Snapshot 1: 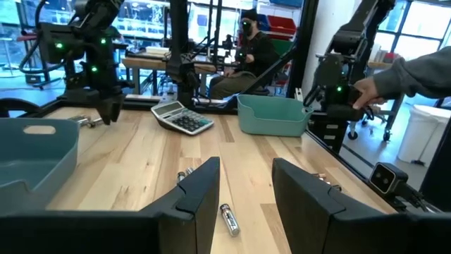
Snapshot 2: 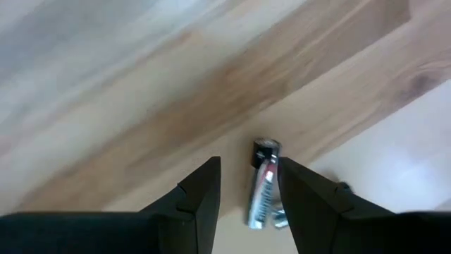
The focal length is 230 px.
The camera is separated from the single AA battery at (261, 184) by 12.6 cm.
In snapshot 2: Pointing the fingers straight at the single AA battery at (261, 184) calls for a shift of 0.9 cm right and 1.6 cm down.
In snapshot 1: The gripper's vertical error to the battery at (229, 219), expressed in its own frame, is 16.3 cm down.
